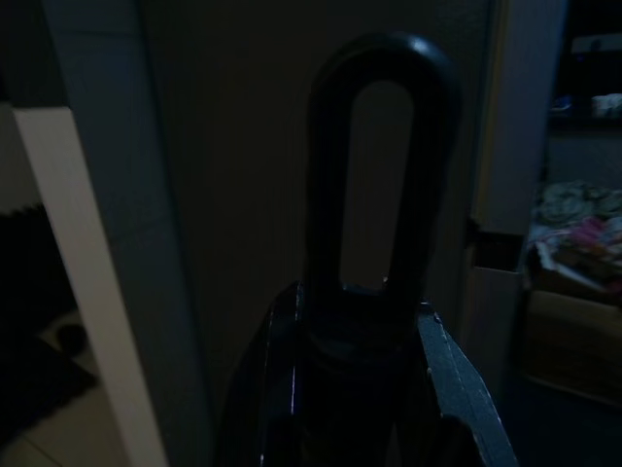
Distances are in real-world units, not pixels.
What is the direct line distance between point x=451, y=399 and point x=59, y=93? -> Roughly 56.8 cm.
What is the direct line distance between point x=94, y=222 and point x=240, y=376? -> Roughly 56.0 cm.
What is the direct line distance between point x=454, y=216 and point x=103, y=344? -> Roughly 60.3 cm.
